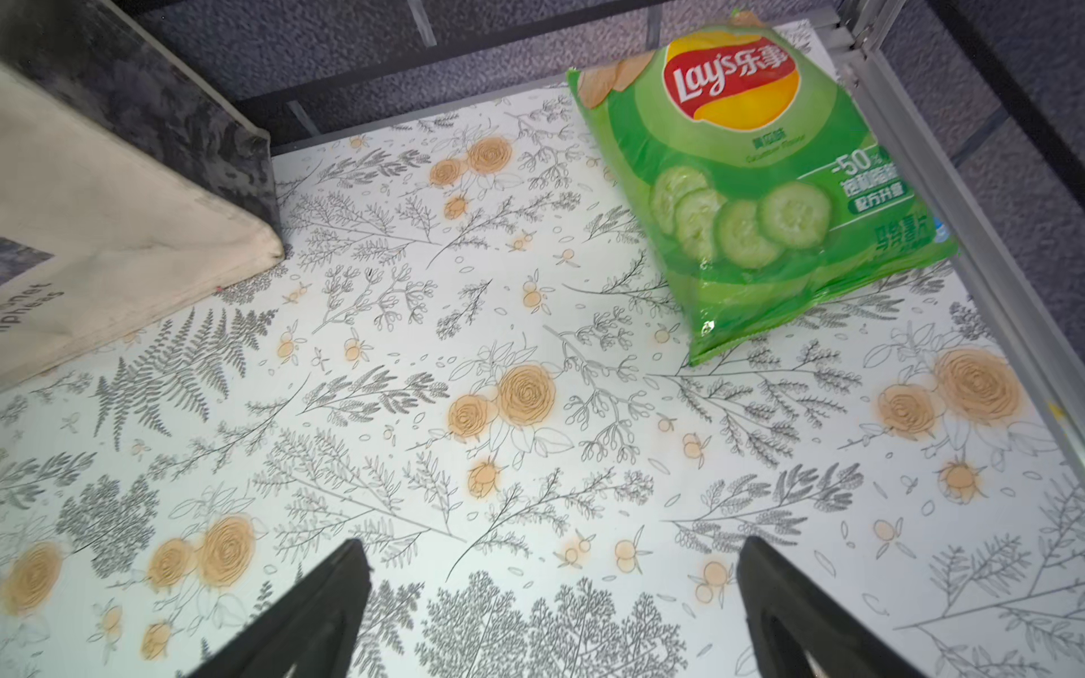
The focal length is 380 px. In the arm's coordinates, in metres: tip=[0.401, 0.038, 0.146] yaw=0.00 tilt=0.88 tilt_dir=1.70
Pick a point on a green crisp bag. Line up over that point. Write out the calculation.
Green crisp bag: pixel (756, 194)
Spot straight below the gripper: (587, 534)
Error right in the image: about 0.103 m
Error up in the image: about 0.162 m
Image right, in the arm's axes = (cos(yaw), sin(yaw)) = (cos(0.00), sin(0.00)) = (1.000, 0.000)
Image up, in the arm's axes = (-sin(yaw), cos(yaw)) = (0.000, 1.000)
Move = error right * image right + error up * image up = 0.103 * (1.000, 0.000) + 0.162 * (0.000, 1.000) = (0.103, 0.162) m
Target = tip + move = (0.401, 0.038) + (0.103, 0.162) = (0.504, 0.200) m
Length of the move = sqrt(0.103^2 + 0.162^2) = 0.192 m
Lined up to begin with (within 0.02 m)? 0.192 >= 0.02, so no
